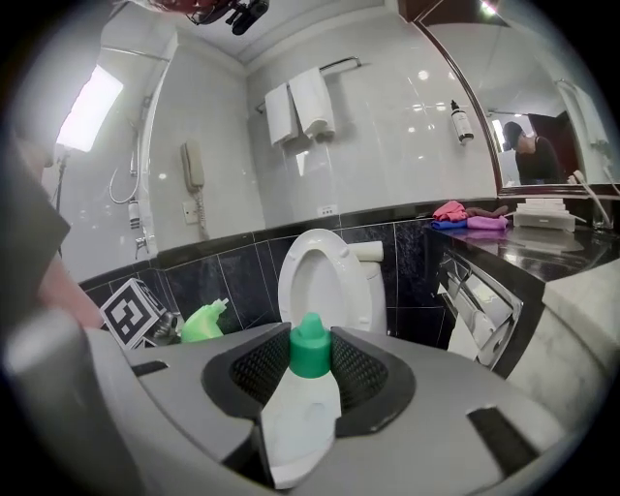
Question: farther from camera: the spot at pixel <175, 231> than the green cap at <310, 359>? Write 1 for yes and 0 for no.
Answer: 1

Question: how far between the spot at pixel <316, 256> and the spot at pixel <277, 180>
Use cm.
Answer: 51.2 centimeters

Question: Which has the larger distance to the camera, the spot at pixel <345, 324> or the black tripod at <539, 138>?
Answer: black tripod not visible

